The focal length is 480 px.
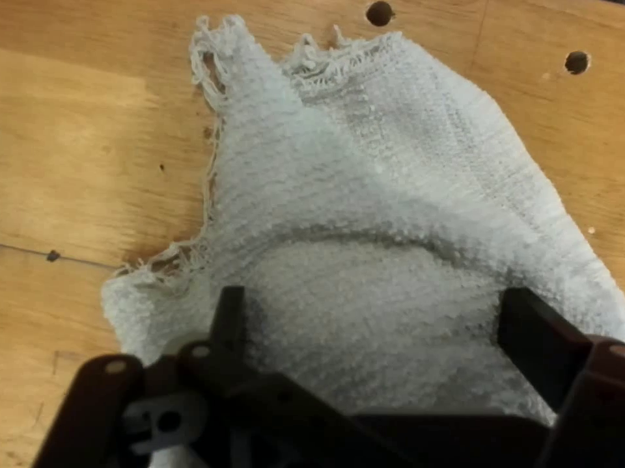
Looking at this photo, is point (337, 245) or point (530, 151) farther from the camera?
point (530, 151)

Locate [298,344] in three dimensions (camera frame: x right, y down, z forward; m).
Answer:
(-0.005, 0.035, 0.152)

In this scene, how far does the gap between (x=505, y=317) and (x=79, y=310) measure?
0.163m

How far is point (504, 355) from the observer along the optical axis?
0.155 m

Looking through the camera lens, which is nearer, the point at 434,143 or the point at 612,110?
the point at 434,143

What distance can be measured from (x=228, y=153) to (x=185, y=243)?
0.044 meters

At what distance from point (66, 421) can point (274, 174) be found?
103 mm

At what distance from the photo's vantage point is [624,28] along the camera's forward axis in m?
0.196

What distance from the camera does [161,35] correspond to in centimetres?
18.3

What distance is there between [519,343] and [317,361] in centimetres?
6.2

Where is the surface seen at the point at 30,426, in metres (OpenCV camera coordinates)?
(-0.120, 0.082, 0.196)

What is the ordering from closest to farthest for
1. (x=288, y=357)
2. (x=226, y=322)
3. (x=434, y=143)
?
(x=226, y=322)
(x=288, y=357)
(x=434, y=143)

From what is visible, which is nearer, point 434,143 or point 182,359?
point 182,359

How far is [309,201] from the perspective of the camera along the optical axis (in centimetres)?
16.5

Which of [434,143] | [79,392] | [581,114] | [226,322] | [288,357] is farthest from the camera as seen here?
[581,114]

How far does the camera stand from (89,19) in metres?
0.181

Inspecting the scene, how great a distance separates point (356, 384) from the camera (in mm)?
149

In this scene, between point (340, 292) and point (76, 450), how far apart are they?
93 millimetres

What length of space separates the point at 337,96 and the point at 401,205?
50 millimetres

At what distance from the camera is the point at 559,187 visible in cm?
20.2

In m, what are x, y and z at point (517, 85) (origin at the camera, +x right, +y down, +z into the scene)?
(0.081, -0.059, 0.196)

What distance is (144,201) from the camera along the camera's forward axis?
0.190 metres

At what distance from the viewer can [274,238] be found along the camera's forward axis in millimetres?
166
